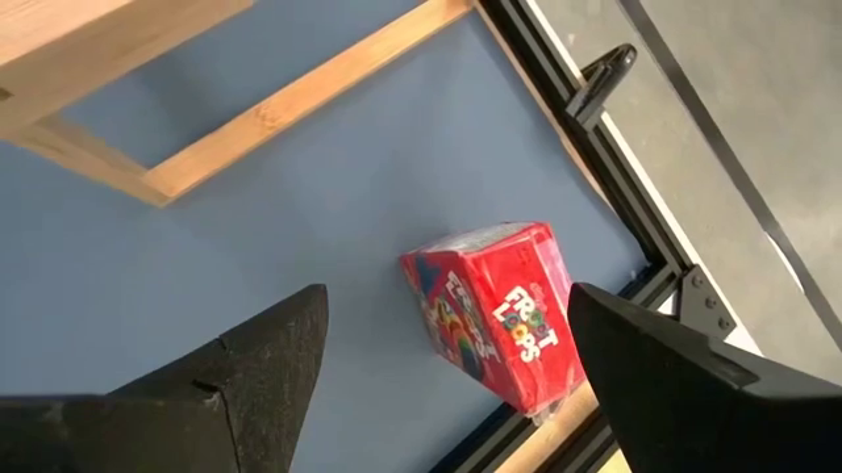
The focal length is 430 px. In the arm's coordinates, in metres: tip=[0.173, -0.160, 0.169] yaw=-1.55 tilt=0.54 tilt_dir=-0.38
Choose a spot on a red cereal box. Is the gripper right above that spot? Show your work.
Red cereal box: pixel (490, 280)
Where the gripper would land: (371, 298)
Error right in the image: about 0.034 m
Error up in the image: about 0.008 m
Image right, in the arm's axes = (cos(yaw), sin(yaw)) = (cos(-1.55), sin(-1.55)) = (0.021, -1.000)
Image up, in the arm's axes = (-sin(yaw), cos(yaw)) = (1.000, 0.021)
Move = error right * image right + error up * image up = 0.034 * (0.021, -1.000) + 0.008 * (1.000, 0.021) = (0.009, -0.034) m
Goal = tip + move = (0.173, -0.160) + (0.009, -0.034) = (0.182, -0.194) m
Distance to move = sqrt(0.009^2 + (-0.034)^2) = 0.035 m
Lined up (within 0.02 m)? 0.035 >= 0.02, so no
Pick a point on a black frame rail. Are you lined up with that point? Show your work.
Black frame rail: pixel (671, 276)
Where the gripper would land: (371, 298)
Error right in the image: about 0.230 m
Error up in the image: about 0.016 m
Image right, in the arm's axes = (cos(yaw), sin(yaw)) = (cos(-1.55), sin(-1.55)) = (0.021, -1.000)
Image up, in the arm's axes = (-sin(yaw), cos(yaw)) = (1.000, 0.021)
Move = error right * image right + error up * image up = 0.230 * (0.021, -1.000) + 0.016 * (1.000, 0.021) = (0.021, -0.230) m
Goal = tip + move = (0.173, -0.160) + (0.021, -0.230) = (0.194, -0.390) m
Distance to move = sqrt(0.021^2 + (-0.230)^2) = 0.231 m
Lined up (within 0.02 m)? 0.231 >= 0.02, so no
